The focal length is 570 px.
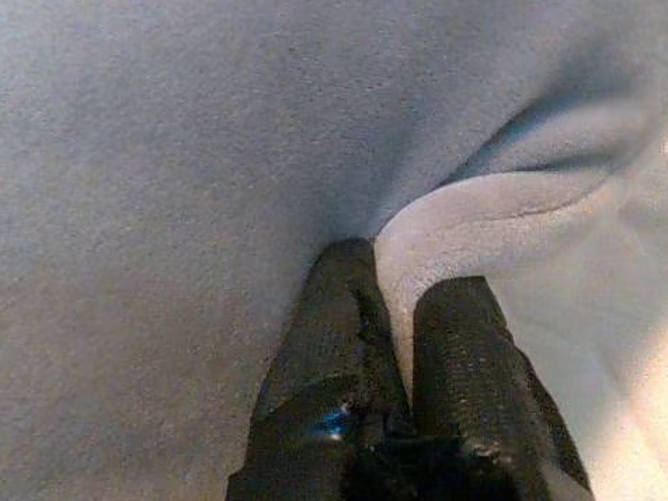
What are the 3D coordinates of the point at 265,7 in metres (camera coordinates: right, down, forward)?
(-0.009, -0.031, 0.072)

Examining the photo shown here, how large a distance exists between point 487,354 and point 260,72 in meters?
0.046

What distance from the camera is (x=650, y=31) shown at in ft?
0.334

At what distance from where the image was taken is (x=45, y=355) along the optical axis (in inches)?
2.94

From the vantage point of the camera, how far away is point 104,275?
7.5 centimetres

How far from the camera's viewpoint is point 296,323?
0.246 ft

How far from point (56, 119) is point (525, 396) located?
64mm

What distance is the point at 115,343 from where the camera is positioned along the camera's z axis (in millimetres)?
78

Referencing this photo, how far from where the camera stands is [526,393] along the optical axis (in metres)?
0.063

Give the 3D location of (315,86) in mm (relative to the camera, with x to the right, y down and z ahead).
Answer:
(-3, -23, 79)

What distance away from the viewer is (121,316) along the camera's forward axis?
7.8 centimetres

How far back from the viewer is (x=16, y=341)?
0.073 meters

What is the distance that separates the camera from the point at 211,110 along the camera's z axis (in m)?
0.074

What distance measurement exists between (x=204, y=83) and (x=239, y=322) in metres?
0.035

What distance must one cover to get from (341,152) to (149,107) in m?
0.029

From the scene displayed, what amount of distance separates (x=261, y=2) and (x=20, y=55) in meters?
0.030

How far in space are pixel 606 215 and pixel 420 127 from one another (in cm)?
4.1

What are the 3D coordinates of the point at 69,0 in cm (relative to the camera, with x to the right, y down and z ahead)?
(-3.2, -3.0, 6.8)
